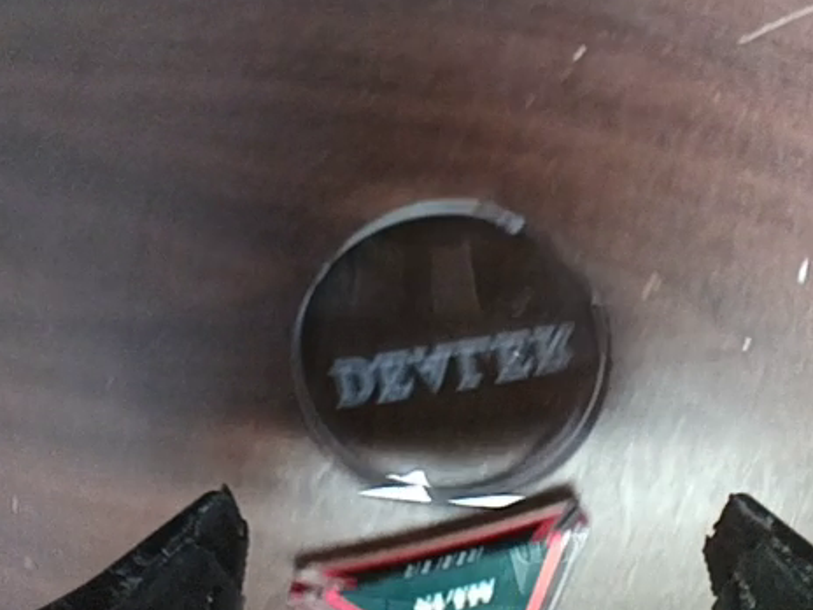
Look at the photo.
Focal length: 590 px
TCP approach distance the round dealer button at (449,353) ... 0.03m
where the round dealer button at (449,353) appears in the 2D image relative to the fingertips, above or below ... above
